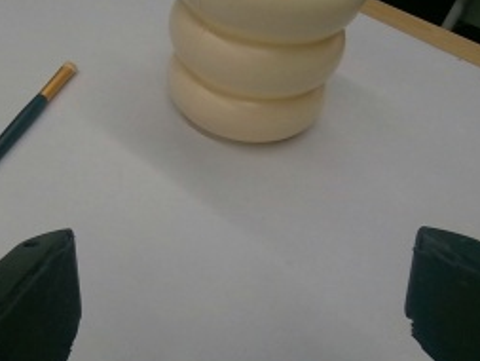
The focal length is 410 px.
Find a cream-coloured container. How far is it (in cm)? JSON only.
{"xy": [257, 42], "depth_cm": 20.1}
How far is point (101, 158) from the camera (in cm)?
23.5
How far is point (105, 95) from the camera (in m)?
0.271
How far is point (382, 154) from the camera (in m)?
0.268
